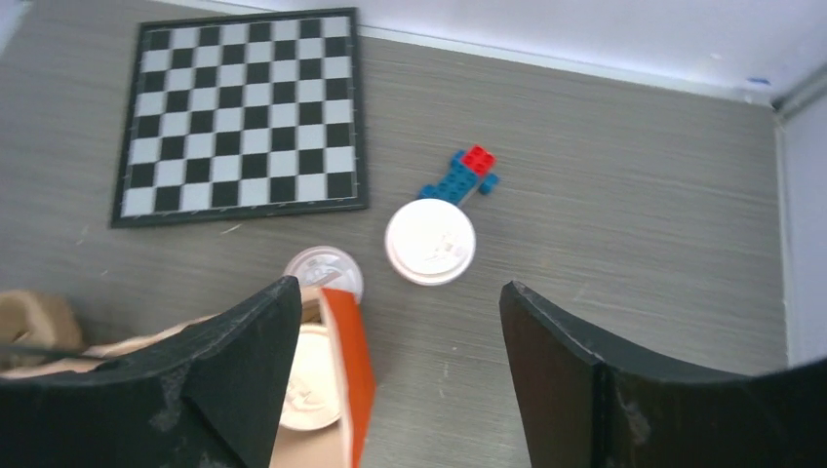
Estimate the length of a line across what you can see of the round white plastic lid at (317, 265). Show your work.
Physical size ≈ 9.0 cm
Edges: (292, 258), (363, 280)
Apparent size = √((363 - 292)² + (280 - 258)²) = 74 px
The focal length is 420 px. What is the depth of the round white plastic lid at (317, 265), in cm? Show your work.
Depth = focal length × physical size / apparent size = 420 × 9.0 / 74 = 51.1 cm
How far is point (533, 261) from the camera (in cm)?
51.3
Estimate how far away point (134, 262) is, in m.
0.514
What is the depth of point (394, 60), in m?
0.605
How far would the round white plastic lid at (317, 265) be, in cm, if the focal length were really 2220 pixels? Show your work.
Depth = focal length × physical size / apparent size = 2220 × 9.0 / 74 = 270.0 cm
